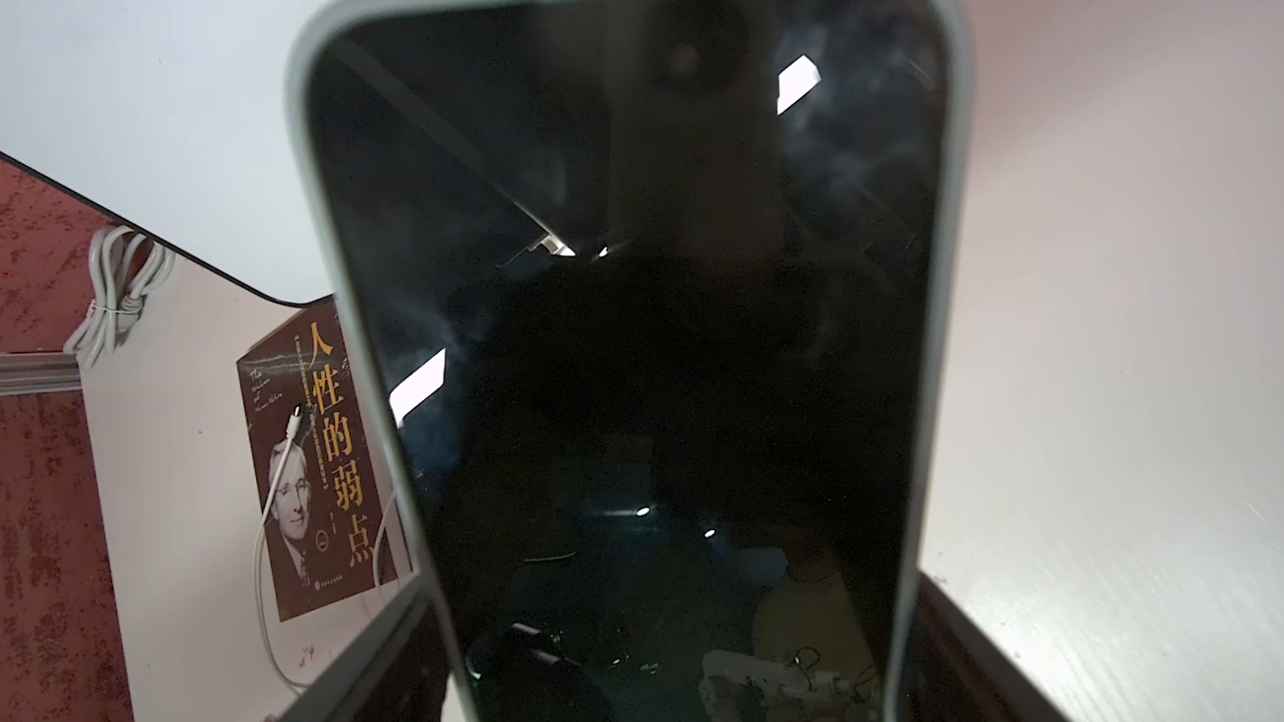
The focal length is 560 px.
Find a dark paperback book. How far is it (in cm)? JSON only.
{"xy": [325, 513], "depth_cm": 42.9}
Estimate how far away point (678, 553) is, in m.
0.083
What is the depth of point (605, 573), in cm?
8.5
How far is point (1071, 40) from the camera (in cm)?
24.4
